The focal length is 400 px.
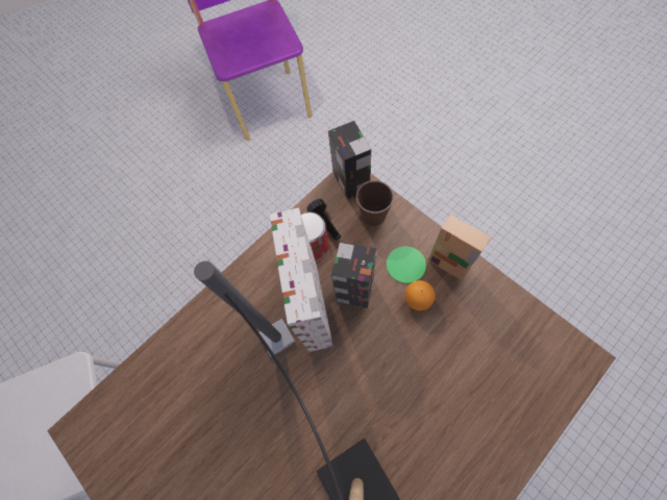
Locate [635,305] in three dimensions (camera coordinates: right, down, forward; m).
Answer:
(1.341, 0.248, 1.757)

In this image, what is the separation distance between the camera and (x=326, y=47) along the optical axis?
250.7cm

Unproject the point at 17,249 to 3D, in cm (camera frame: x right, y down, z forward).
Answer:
(-166.9, -0.3, 208.6)

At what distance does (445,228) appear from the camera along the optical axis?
77.7 cm

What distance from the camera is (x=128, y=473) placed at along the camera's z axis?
80.4 centimetres

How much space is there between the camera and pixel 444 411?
2.651 feet

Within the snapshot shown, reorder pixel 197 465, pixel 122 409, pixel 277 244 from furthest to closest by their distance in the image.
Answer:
pixel 122 409 > pixel 197 465 > pixel 277 244

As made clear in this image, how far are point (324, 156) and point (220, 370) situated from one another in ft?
5.048

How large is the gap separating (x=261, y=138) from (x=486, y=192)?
126.8 centimetres

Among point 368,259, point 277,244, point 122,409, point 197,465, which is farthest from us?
point 122,409

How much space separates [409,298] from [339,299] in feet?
0.506

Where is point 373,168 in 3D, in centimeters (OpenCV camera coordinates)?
(21.6, -44.1, 213.1)

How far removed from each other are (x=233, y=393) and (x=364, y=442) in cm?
29.2

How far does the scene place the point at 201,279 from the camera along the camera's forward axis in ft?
1.556

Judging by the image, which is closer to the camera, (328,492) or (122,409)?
(328,492)

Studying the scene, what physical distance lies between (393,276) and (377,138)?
4.789 ft

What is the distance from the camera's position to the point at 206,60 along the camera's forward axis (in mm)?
2533

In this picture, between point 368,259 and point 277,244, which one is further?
point 368,259

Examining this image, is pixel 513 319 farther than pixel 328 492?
Yes

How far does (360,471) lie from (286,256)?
0.449m

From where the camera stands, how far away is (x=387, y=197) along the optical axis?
945mm

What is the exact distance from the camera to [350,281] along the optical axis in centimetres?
74.9

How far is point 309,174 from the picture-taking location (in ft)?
7.034
